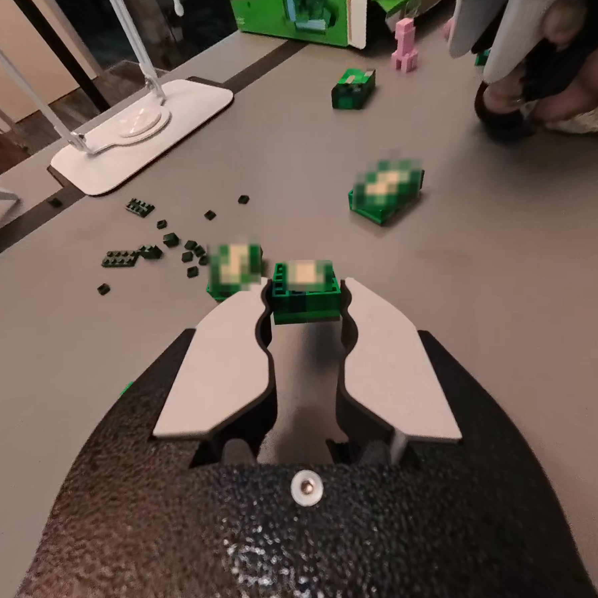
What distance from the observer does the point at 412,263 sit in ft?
0.60

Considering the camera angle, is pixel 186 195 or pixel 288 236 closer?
pixel 288 236

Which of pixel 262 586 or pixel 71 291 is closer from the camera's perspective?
pixel 262 586

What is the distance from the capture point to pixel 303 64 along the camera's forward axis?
1.221ft

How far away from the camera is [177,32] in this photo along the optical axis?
2.35 meters

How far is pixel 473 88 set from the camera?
265mm

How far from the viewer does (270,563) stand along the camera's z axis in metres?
0.04

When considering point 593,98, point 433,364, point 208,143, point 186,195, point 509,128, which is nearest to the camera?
point 433,364

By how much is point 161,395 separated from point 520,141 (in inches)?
11.92

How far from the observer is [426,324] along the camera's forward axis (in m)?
0.16

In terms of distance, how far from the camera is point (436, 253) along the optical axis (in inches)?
7.13

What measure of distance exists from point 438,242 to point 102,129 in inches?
18.12

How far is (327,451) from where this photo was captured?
138mm

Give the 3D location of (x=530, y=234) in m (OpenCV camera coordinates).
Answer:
(0.152, -0.042, 0.173)

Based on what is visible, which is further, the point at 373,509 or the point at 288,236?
the point at 288,236

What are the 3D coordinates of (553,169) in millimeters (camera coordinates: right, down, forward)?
(189, -96, 195)

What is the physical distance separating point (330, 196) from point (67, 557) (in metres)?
0.24

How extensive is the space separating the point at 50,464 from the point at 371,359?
0.21 meters

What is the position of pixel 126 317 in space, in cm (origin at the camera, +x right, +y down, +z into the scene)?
(-13.2, 1.4, 21.1)

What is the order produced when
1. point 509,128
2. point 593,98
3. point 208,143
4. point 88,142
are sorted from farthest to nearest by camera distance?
point 88,142 > point 208,143 > point 509,128 > point 593,98

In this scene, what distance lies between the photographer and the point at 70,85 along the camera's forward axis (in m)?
2.71

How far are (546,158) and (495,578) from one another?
27.2 cm

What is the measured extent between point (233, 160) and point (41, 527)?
1.028 ft
